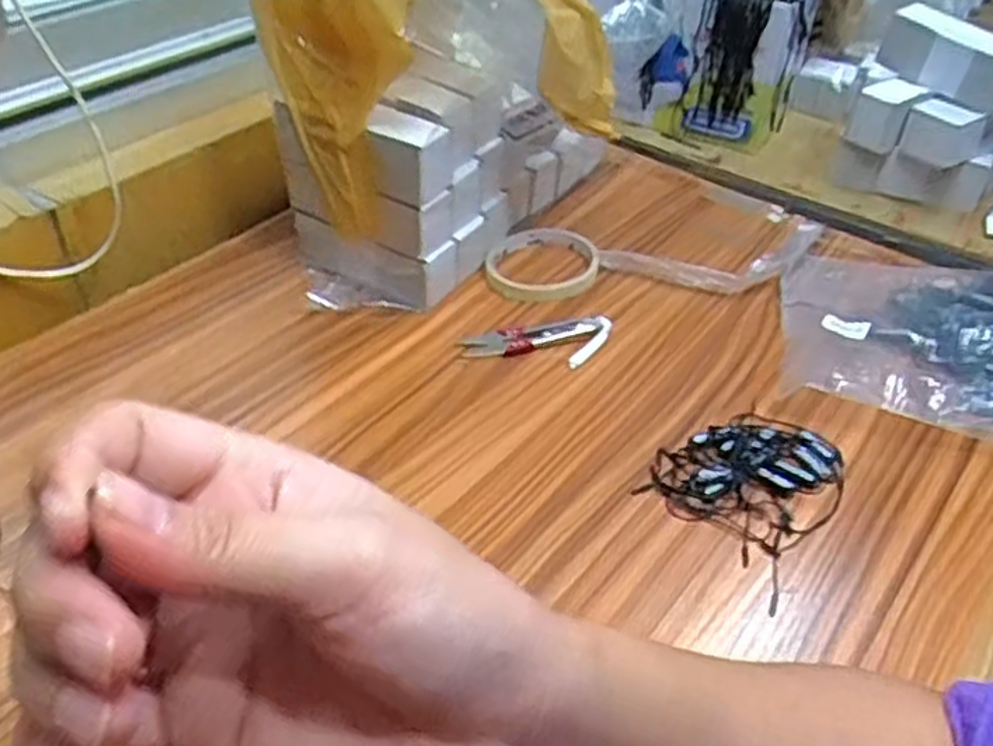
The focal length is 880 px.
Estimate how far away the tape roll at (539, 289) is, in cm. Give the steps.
Edge pixels: (484, 268), (600, 261)
Actual span ≈ 8.9 cm
Apparent span = √((600 - 484)² + (268 - 261)²) = 116 px
Distance = focal length × actual span / apparent span = 880 × 8.9 / 116 = 67.5 cm
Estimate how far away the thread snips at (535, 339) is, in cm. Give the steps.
Edge pixels: (462, 355), (611, 332)
Actual span ≈ 10.4 cm
Apparent span = √((611 - 462)² + (355 - 332)²) = 151 px
Distance = focal length × actual span / apparent span = 880 × 10.4 / 151 = 60.6 cm
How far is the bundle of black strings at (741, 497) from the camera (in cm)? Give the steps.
Edge pixels: (632, 490), (774, 615)
Actual span ≈ 11.3 cm
Apparent span = √((774 - 632)² + (615 - 490)²) = 189 px
Distance = focal length × actual span / apparent span = 880 × 11.3 / 189 = 52.6 cm
